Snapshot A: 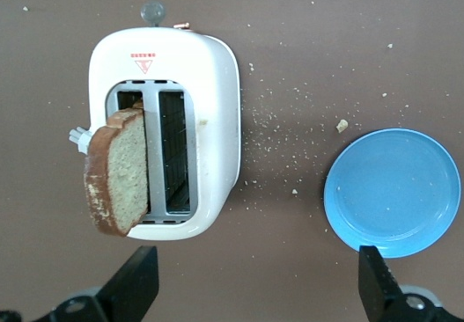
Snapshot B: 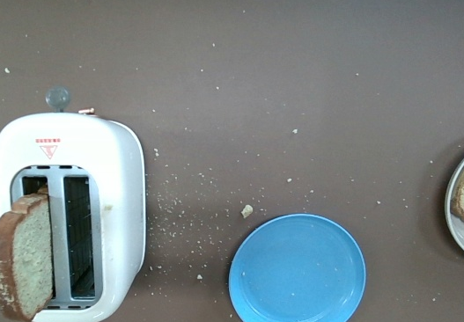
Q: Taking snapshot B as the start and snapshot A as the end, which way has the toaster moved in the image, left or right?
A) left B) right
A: B
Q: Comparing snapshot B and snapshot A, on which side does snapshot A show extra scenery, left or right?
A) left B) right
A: A
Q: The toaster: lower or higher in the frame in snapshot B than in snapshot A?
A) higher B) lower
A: B
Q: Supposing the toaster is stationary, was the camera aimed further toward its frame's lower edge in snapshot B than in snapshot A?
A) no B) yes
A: A
